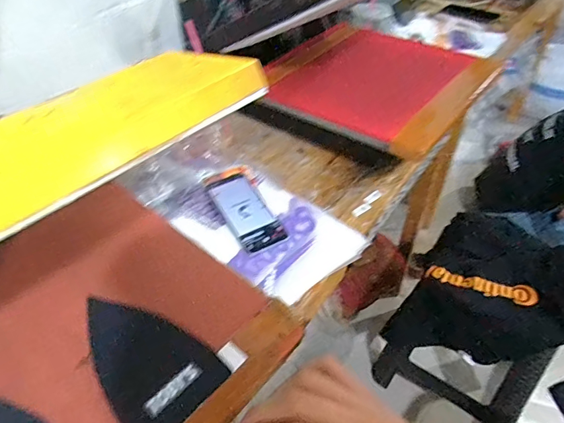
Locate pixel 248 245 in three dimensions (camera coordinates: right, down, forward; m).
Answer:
(-0.053, 0.053, 0.682)

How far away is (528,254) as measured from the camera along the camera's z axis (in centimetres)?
103.3

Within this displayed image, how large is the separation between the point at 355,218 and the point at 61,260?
0.452 meters

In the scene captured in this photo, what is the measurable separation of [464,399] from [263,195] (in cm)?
75.6

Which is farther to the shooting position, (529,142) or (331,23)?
(529,142)

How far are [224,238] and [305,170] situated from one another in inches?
8.74

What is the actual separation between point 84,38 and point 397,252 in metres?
1.010

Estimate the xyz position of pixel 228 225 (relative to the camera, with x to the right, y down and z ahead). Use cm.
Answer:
(-8.8, 2.2, 70.9)

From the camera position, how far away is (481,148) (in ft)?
6.858

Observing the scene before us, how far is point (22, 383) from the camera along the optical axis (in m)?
0.388

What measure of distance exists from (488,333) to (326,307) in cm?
44.2

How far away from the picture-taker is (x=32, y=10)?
0.683 m

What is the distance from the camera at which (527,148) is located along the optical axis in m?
1.589

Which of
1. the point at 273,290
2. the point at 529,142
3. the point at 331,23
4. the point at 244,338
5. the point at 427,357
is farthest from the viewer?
the point at 529,142

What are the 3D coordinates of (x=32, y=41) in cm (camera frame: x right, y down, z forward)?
(-41.6, -28.3, 69.6)

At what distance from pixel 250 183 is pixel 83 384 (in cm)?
44.7

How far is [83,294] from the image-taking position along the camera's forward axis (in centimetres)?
44.7

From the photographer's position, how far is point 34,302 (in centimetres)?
43.5

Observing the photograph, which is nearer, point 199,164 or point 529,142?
point 199,164

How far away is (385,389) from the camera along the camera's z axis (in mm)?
1279

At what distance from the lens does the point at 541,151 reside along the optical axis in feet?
5.134

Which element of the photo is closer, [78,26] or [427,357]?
[78,26]

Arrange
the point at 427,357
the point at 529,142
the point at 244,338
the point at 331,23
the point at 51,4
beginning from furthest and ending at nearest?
the point at 529,142
the point at 427,357
the point at 331,23
the point at 51,4
the point at 244,338
